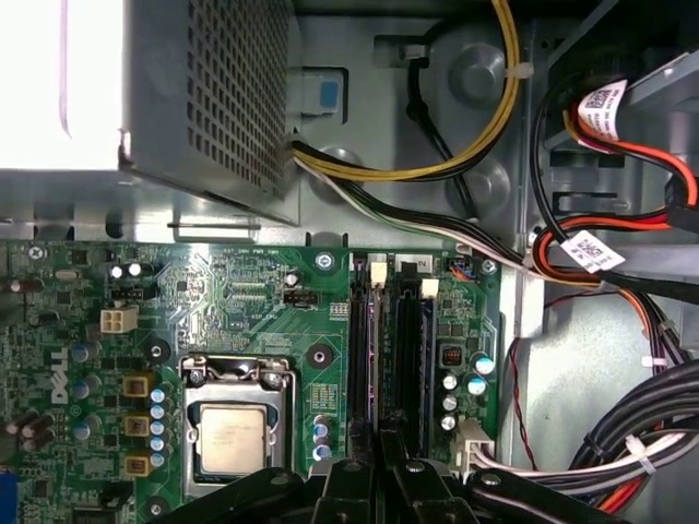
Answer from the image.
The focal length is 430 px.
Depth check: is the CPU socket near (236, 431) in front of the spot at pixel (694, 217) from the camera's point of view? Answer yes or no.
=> no
